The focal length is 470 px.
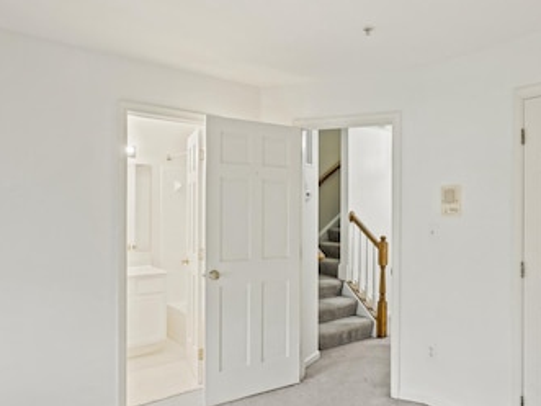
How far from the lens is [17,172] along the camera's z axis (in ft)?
9.93

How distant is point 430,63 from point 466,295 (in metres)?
1.64

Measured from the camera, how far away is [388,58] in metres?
3.18

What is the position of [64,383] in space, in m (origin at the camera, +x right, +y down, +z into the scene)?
(-1.27, 1.14, 3.17)

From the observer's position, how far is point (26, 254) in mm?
3055

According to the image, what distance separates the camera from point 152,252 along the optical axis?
5336 millimetres

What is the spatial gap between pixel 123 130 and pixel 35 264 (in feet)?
3.30

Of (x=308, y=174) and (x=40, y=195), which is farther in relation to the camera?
(x=308, y=174)

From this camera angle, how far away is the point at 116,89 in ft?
11.0

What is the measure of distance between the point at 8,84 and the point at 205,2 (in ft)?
4.42

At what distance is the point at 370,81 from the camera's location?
3.57m

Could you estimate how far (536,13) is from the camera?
235cm

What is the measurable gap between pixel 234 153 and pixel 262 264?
0.87 metres

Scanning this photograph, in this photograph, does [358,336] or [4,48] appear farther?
[358,336]

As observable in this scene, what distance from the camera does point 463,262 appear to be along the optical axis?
3014mm

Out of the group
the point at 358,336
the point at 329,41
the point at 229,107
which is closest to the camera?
the point at 329,41

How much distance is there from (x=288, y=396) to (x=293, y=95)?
7.83 feet

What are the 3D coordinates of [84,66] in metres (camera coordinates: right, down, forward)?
(-1.17, -0.88, 3.25)

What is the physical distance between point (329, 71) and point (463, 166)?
1246mm

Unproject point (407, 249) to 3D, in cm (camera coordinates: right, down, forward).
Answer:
(103, 35, 338)

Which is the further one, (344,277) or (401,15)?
(344,277)

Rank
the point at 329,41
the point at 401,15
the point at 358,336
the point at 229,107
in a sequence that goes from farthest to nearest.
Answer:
the point at 358,336
the point at 229,107
the point at 329,41
the point at 401,15

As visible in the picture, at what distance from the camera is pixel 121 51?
3.28 metres
